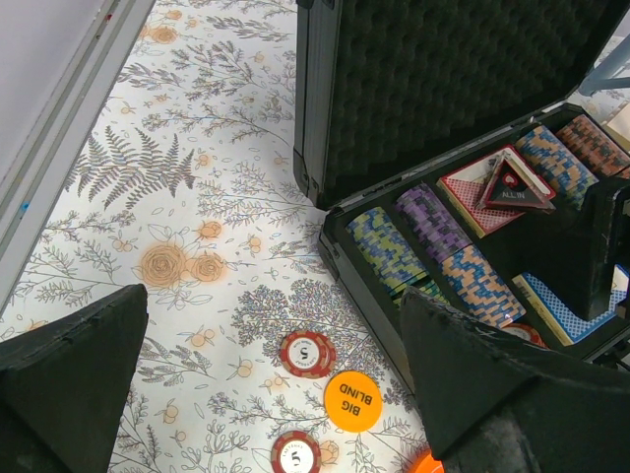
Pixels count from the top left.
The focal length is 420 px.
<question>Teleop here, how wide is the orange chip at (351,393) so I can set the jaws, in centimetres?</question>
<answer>Roughly 4.9 cm.</answer>
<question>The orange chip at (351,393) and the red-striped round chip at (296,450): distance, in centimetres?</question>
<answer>roughly 6.4 cm</answer>
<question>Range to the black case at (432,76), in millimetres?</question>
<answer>The black case at (432,76) sits about 345 mm away.</answer>
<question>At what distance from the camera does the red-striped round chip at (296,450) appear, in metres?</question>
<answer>About 0.335 m.</answer>
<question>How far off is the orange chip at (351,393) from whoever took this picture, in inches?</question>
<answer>14.0 in or so.</answer>
